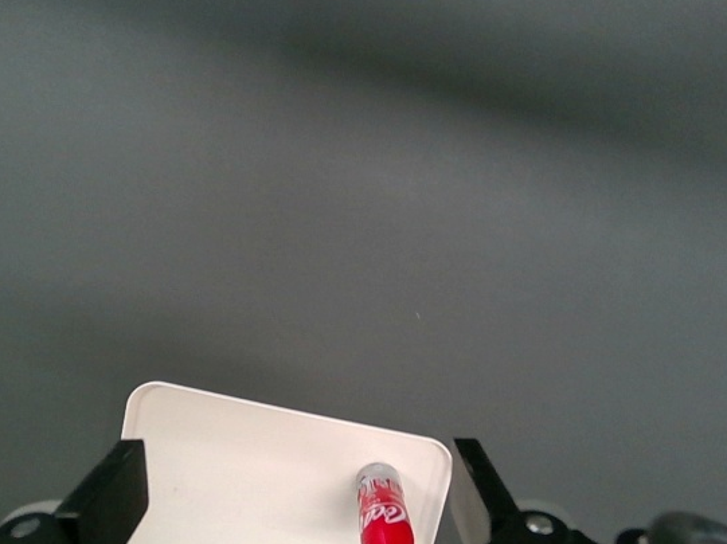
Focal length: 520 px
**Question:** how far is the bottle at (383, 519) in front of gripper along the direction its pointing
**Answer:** 11.8 in forward.

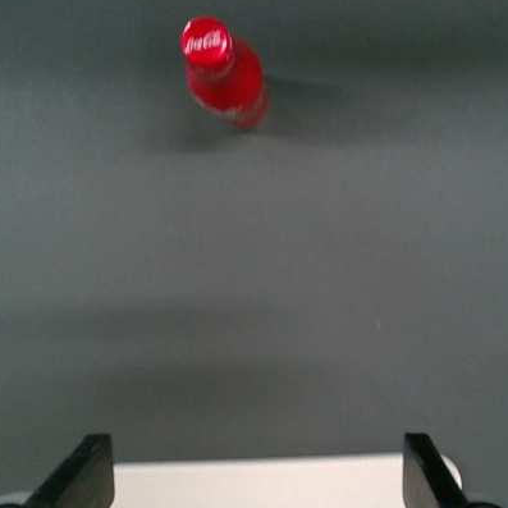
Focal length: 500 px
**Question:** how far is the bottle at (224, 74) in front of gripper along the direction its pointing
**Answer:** 6.4 in forward.

